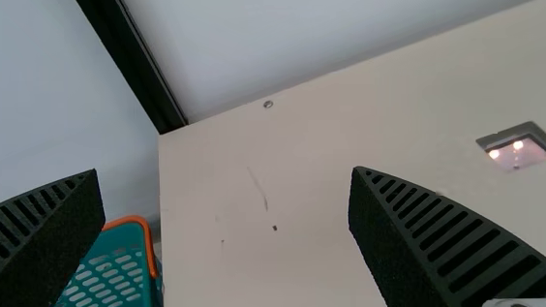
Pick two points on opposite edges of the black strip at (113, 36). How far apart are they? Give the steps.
Real size ~ 4.3 cm
Opposite edges: (103, 43), (134, 24)
Size in pixels = sqrt((134 - 103)**2 + (43 - 24)**2) = 36 px
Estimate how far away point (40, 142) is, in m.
0.574
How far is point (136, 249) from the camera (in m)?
0.551
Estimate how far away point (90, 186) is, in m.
0.121
